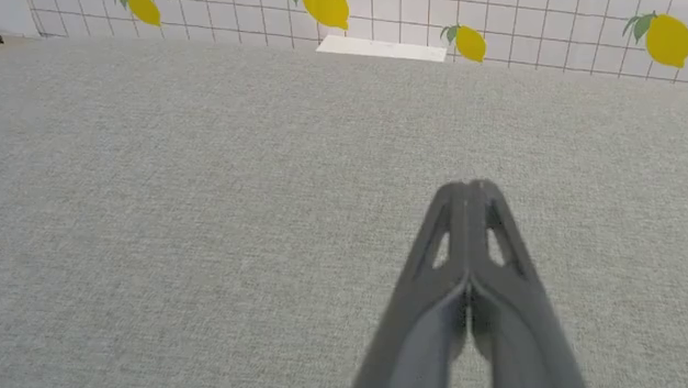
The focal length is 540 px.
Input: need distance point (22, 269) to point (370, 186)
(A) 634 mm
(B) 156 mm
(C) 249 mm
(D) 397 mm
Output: B
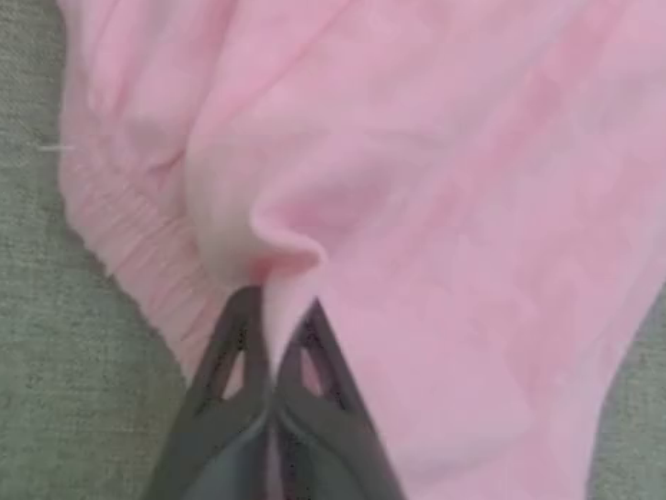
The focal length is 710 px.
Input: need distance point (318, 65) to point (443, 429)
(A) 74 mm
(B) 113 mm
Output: A
